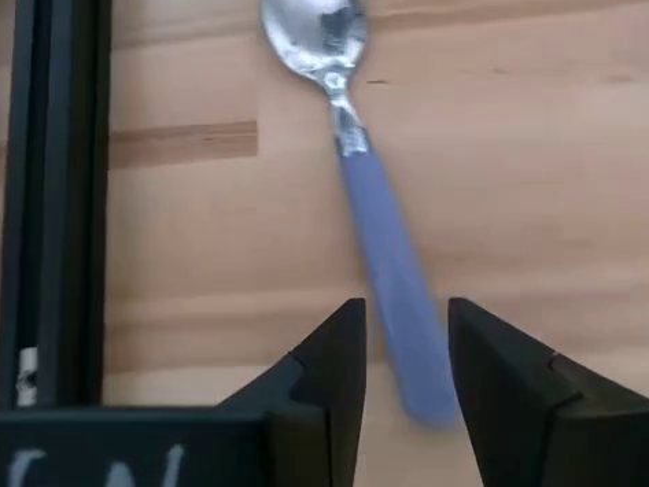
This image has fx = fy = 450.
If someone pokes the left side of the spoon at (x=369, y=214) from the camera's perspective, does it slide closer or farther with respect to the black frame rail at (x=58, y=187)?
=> farther
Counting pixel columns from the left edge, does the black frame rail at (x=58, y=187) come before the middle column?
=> yes
